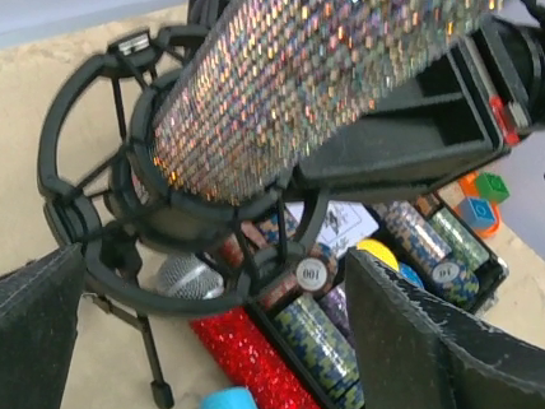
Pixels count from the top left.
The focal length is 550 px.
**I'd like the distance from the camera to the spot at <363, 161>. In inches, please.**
7.5 in

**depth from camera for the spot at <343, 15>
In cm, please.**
10.1 cm

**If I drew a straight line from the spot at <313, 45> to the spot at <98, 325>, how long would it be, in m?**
0.345 m

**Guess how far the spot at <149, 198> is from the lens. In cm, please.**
16.1 cm

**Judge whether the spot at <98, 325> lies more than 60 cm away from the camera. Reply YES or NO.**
NO

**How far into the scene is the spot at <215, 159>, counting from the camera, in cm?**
14.4 cm

